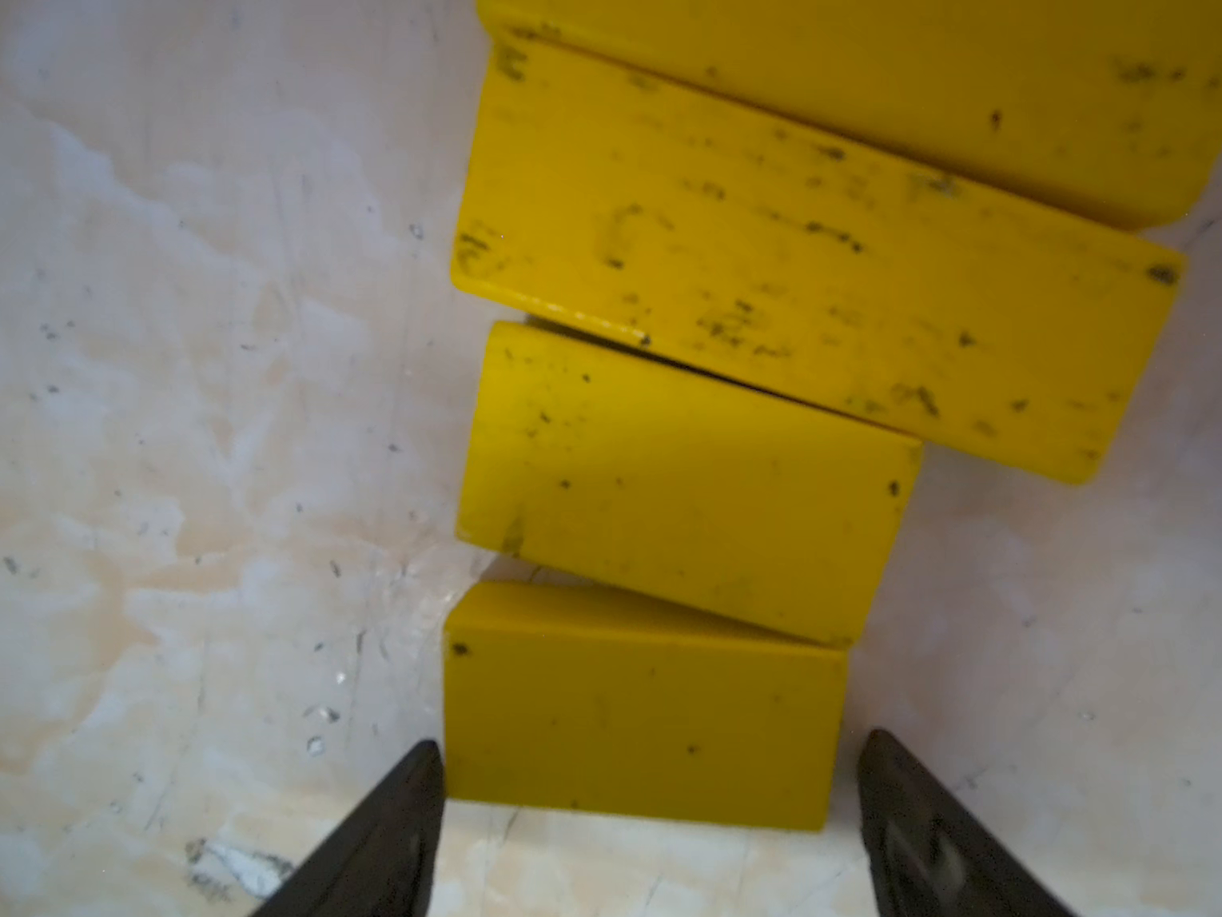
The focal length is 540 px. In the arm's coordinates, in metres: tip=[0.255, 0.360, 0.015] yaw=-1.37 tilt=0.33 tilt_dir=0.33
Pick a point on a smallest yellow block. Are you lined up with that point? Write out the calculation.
Smallest yellow block: pixel (642, 714)
Where the gripper would land: (645, 779)
Error right in the image ≈ 0.000 m
Error up in the image ≈ 0.018 m
Image right, in the arm's axes = (cos(yaw), sin(yaw)) = (cos(-1.37), sin(-1.37)) = (0.199, -0.980)
Image up, in the arm's axes = (-sin(yaw), cos(yaw)) = (0.980, 0.199)
Move = error right × image right + error up × image up = 0.000 × (0.199, -0.980) + 0.018 × (0.980, 0.199) = (0.018, 0.004) m
New position = tip + move = (0.255, 0.360) + (0.018, 0.004) = (0.273, 0.364) m
Distance to move = √(0.018² + 0.004²) = 0.018 m
Lined up (within 0.02 m)? 0.018 < 0.02, so yes
